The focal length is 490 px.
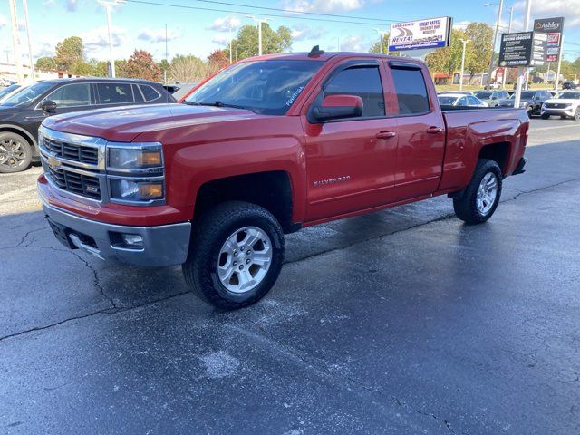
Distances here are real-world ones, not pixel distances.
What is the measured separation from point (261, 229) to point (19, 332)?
1878 mm

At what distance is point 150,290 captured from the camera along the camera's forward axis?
4.24 metres

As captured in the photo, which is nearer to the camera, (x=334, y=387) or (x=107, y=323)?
(x=334, y=387)

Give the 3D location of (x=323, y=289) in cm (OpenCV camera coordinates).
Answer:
(29, 64, 438)

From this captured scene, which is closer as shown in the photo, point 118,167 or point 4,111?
point 118,167

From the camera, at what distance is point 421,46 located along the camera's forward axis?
3916 cm

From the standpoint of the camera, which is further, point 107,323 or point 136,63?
point 136,63

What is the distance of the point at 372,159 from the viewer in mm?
4633

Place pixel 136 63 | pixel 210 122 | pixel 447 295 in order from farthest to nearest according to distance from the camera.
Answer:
pixel 136 63 > pixel 447 295 > pixel 210 122

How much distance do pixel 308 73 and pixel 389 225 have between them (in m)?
2.82

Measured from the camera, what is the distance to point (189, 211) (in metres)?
3.45

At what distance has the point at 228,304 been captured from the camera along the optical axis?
384 centimetres

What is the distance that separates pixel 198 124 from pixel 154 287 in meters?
1.60

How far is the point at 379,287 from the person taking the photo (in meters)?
4.45

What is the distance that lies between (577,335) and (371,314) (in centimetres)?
150

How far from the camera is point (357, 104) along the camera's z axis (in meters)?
3.96

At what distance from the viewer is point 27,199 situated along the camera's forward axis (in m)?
7.24

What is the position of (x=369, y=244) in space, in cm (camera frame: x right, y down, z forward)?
(91, 31, 569)

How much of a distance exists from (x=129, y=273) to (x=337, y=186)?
208 centimetres

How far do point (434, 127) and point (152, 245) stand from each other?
333 cm

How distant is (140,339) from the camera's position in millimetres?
3451

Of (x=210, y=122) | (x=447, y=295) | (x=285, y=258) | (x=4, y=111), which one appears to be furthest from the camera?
(x=4, y=111)

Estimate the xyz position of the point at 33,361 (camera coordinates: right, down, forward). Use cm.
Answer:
(-164, 91, 315)
